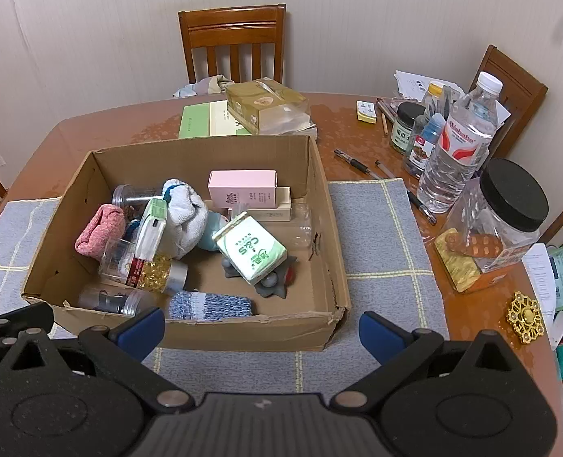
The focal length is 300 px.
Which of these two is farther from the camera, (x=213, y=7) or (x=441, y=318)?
(x=213, y=7)

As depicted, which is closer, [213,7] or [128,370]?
[128,370]

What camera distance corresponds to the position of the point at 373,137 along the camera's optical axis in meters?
0.535

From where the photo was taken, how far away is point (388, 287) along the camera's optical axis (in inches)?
13.23

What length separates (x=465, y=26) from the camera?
0.878 metres

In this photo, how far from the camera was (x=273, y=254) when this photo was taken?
286 millimetres

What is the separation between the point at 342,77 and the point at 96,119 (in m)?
0.959

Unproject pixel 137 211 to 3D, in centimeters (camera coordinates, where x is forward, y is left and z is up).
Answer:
(35.4, 18.3, 2.3)

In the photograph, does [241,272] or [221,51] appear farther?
[221,51]

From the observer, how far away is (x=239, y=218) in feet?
1.007

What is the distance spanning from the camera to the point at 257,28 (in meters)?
0.909

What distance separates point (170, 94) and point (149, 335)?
1.289m

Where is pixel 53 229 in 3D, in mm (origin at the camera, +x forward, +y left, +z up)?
(255, 241, 1)

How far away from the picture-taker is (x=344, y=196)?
0.425 meters

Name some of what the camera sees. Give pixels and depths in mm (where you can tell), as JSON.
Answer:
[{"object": "open cardboard box", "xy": [233, 334], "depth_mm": 217}, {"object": "pink rolled cloth", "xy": [99, 233], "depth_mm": 282}, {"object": "black-lidded jar", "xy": [497, 223], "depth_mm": 254}, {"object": "water bottle", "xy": [460, 142]}, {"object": "pink carton", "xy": [243, 188], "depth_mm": 346}, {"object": "gold ornament", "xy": [525, 318]}]

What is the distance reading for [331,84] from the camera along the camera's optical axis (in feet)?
3.809

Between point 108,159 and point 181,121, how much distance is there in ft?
0.702

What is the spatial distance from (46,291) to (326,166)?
1.395 ft
